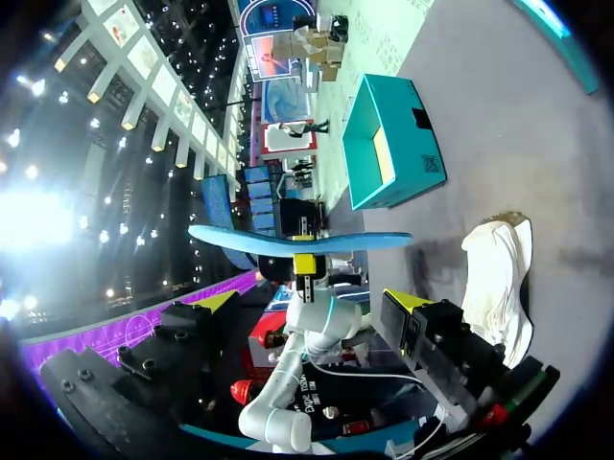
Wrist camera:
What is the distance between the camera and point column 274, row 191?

Approximately 806.8 centimeters

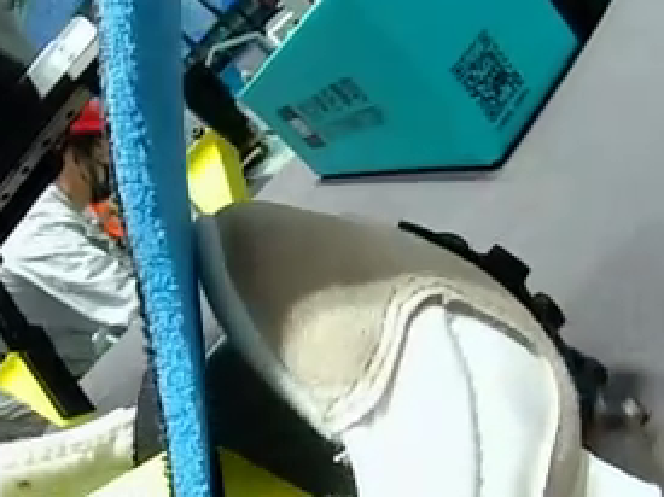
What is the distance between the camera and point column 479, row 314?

Approximately 8.2 centimeters

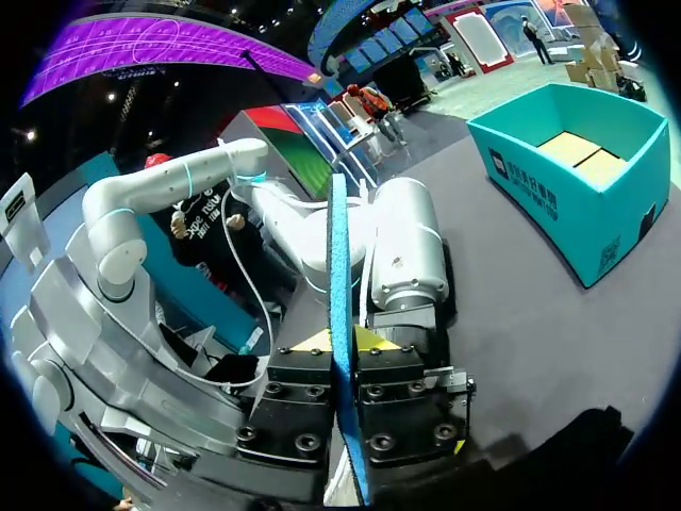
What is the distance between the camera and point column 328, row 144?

Approximately 620.1 centimeters

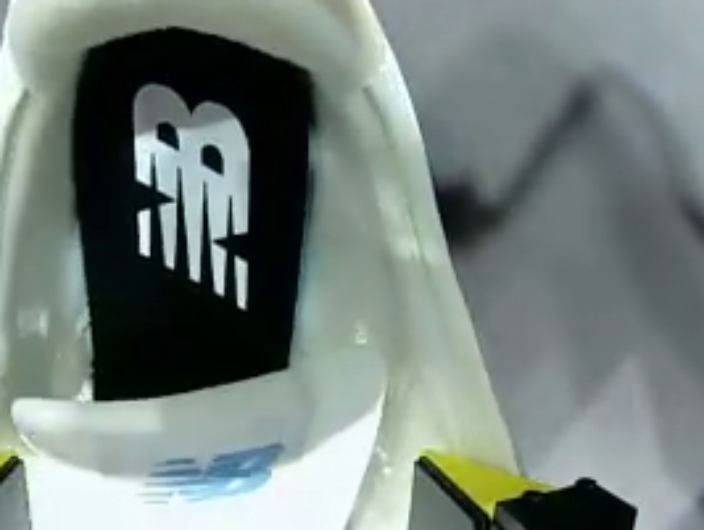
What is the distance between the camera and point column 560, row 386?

Approximately 23.0 centimeters

